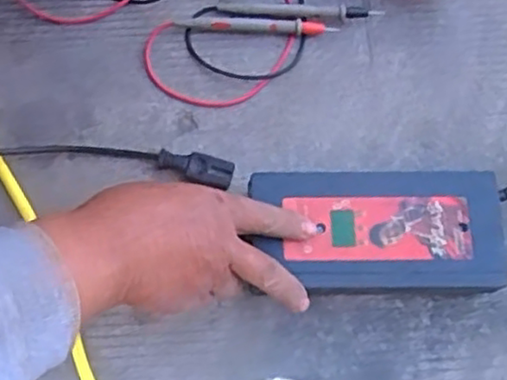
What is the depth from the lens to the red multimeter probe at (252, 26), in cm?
57.3
